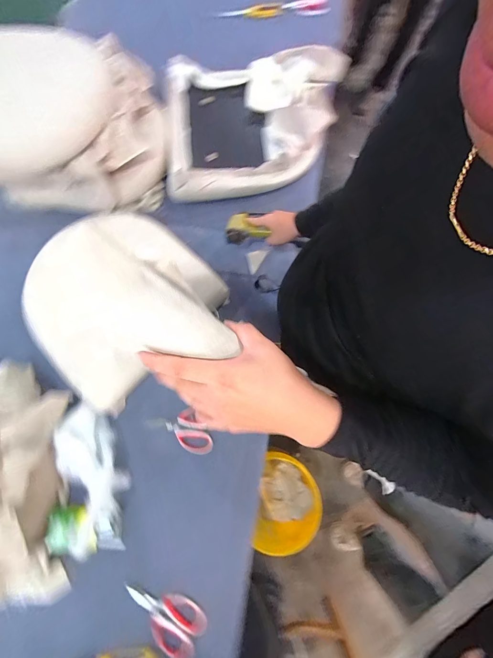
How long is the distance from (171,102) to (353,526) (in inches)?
70.31

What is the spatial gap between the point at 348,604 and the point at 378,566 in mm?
478

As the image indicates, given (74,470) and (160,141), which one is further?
(160,141)

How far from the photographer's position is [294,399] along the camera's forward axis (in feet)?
0.882

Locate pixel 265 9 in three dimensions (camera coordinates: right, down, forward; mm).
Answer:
(71, -1196, 1043)

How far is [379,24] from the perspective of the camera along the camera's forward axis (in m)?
1.528

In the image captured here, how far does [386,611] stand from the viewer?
46.28 inches

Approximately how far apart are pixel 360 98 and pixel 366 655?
2808mm

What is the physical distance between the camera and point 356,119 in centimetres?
180.0

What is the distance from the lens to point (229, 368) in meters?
0.282

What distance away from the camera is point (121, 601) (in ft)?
2.187

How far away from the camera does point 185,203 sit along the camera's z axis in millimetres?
860

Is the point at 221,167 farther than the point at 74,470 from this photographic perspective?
Yes

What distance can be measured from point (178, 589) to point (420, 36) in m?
2.537

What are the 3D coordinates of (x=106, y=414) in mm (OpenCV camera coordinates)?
(-353, 214, 699)

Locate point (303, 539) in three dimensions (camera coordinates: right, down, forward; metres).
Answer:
(0.208, 0.772, 1.023)

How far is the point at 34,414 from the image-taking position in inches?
24.08

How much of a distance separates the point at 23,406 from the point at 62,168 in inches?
23.51

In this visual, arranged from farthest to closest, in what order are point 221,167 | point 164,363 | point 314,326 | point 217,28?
point 217,28 → point 221,167 → point 314,326 → point 164,363

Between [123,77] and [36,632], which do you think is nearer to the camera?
[36,632]

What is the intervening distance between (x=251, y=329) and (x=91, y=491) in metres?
0.577

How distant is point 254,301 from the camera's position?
2.645 feet

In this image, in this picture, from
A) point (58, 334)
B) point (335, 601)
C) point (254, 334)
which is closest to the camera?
point (254, 334)
